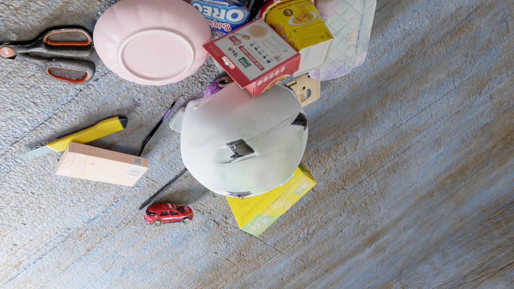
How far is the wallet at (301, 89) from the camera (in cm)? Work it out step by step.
Opposite edges: (296, 96), (320, 81)
True size ≈ 6.4 cm
Apparent size = √((320 - 296)² + (96 - 81)²) = 28 px
Focal length ≈ 370 px
Depth = focal length · true size / apparent size = 370 · 6.4 / 28 = 84.6 cm
